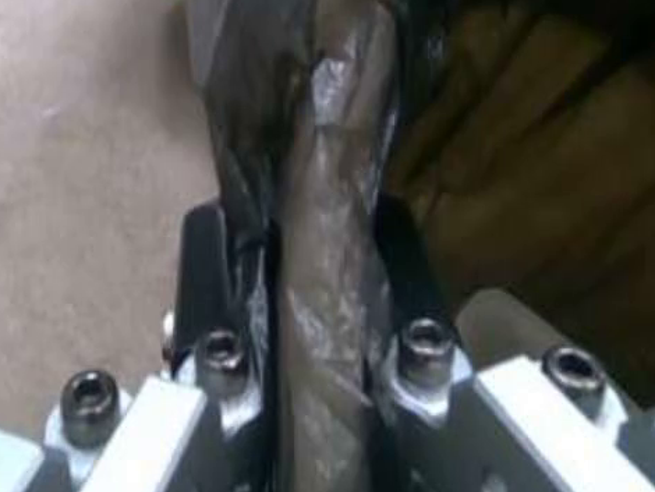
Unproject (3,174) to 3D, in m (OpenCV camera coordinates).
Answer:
(-0.328, -0.053, 0.651)

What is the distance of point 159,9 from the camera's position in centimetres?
87.4

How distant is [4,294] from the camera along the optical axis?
562mm

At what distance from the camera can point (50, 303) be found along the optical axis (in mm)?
563

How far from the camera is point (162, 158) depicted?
692 millimetres

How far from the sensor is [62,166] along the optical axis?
2.187ft

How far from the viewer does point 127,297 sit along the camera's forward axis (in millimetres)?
577

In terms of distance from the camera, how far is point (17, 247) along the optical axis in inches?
23.41

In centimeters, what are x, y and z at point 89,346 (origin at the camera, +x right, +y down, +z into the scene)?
(-19.4, 6.2, 54.4)

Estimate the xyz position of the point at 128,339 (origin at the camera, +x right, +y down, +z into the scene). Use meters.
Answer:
(-0.164, 0.058, 0.552)

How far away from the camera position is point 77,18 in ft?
2.765

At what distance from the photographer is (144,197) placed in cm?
65.4
